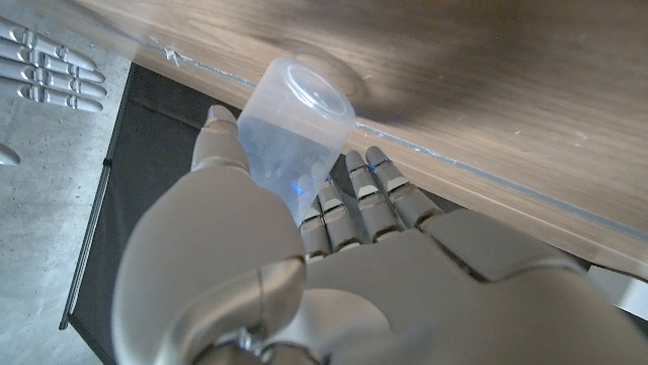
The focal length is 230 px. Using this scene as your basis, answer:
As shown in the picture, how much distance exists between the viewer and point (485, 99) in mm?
103

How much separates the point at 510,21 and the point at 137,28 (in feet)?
1.211

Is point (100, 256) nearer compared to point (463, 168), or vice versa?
point (463, 168)

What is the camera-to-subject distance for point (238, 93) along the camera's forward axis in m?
0.382

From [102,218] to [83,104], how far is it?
27.63 inches

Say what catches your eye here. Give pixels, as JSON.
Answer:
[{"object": "measuring cup", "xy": [295, 126]}]

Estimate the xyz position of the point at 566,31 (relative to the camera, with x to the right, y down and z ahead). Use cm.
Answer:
(6.6, -3.9, 6.1)

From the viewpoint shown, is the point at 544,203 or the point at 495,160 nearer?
the point at 495,160

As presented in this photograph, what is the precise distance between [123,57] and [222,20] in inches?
33.22

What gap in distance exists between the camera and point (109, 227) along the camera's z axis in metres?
0.788

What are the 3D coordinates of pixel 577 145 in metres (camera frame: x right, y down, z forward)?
(0.119, -0.018, 0.104)

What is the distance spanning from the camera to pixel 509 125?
113 millimetres

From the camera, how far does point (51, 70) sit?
274 mm

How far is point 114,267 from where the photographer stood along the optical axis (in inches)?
30.20

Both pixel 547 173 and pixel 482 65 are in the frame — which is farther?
pixel 547 173

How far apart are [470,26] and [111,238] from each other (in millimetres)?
1065

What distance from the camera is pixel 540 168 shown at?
5.66 inches

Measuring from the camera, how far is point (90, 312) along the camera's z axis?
802mm
